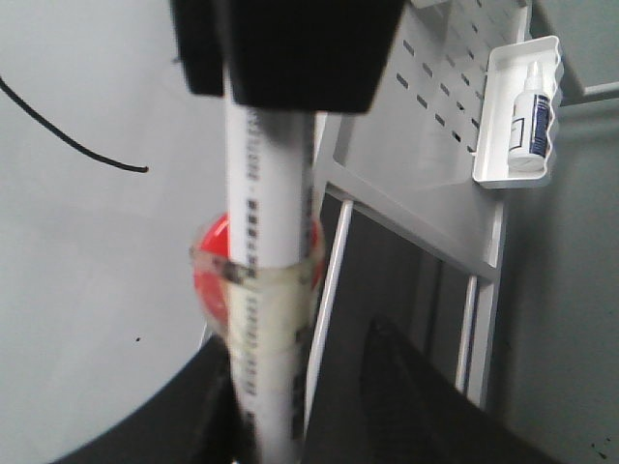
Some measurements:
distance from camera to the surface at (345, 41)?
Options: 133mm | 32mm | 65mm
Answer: 65mm
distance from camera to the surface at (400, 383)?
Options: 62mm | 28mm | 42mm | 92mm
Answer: 92mm
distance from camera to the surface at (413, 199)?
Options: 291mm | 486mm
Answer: 486mm
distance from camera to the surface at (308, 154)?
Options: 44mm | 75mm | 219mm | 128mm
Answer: 75mm
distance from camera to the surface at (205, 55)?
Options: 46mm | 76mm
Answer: 76mm
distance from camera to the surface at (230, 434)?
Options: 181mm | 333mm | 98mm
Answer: 98mm
